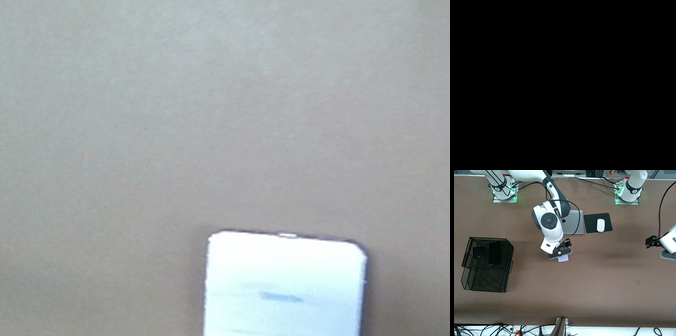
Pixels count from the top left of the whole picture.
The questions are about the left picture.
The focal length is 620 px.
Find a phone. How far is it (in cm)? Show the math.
Pixel: (281, 320)
Endpoints: (202, 315), (360, 329)
Size in pixels = sqrt((360 - 202)^2 + (329 - 315)^2) = 159 px
Actual size: about 7.4 cm
Distance = focal length * actual size / size in pixels = 620 * 7.4 / 159 = 28.9 cm
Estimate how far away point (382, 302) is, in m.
0.303
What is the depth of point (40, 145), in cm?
30.7
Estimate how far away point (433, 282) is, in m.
0.299
